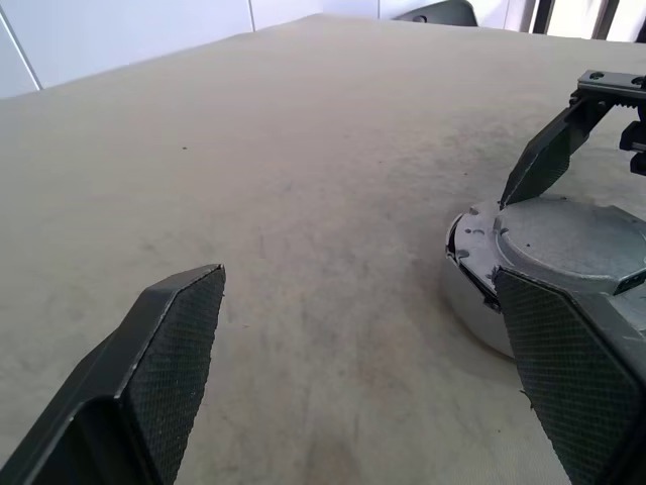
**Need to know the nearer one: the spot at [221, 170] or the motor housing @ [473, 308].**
motor housing @ [473, 308]

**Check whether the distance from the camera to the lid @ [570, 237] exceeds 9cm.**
Yes

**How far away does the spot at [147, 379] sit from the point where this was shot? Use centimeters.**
6.4

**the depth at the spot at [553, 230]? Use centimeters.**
17.2

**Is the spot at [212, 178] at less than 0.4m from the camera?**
Yes

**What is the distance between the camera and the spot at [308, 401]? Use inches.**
6.0

